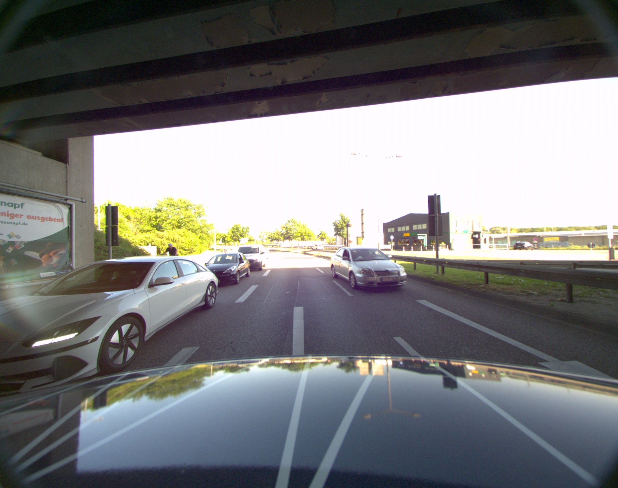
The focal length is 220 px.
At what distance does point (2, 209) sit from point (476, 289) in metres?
13.6

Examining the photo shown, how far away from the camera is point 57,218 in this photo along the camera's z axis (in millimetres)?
7148

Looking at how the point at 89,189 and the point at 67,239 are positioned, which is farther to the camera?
the point at 89,189

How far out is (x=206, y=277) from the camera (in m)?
6.18

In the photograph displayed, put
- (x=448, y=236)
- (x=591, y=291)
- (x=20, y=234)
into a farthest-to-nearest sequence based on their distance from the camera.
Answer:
(x=448, y=236)
(x=20, y=234)
(x=591, y=291)

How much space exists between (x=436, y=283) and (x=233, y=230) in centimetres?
5669

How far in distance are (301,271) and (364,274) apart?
24.0 ft

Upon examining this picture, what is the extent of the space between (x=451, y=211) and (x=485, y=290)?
41681 mm

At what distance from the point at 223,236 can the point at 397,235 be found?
5628cm

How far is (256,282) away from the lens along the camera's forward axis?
10555 millimetres

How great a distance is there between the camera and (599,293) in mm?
3851

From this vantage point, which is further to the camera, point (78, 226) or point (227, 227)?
point (227, 227)

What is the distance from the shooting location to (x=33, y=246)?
654 cm

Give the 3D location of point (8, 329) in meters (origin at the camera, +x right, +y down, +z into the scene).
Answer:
(-3.50, 0.96, 2.52)

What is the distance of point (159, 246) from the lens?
41452mm

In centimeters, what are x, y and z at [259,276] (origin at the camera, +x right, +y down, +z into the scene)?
(-302, 179, 1282)

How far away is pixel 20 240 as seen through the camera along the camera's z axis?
627 cm

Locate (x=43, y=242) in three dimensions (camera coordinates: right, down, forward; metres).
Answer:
(-8.35, -0.14, 6.80)

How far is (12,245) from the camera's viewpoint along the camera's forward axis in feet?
20.0

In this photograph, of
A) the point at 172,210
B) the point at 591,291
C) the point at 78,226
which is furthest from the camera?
the point at 172,210

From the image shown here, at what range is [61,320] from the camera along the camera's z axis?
105 inches

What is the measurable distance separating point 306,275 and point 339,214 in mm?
45474

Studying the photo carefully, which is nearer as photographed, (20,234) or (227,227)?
(20,234)
